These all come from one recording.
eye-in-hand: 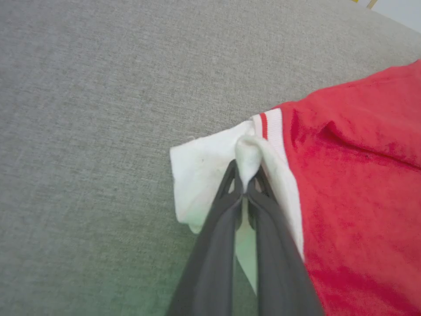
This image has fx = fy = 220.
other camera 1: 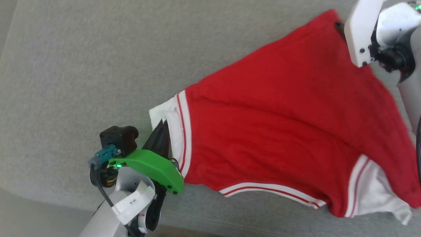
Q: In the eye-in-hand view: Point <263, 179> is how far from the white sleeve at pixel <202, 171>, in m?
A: 0.039 m
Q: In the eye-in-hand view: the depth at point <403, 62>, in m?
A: 0.207 m
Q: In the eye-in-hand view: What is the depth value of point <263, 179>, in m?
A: 0.094 m
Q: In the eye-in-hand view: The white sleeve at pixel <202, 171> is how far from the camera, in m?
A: 0.121 m
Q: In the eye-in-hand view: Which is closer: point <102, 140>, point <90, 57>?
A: point <102, 140>
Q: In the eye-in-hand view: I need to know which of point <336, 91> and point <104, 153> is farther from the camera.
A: point <336, 91>
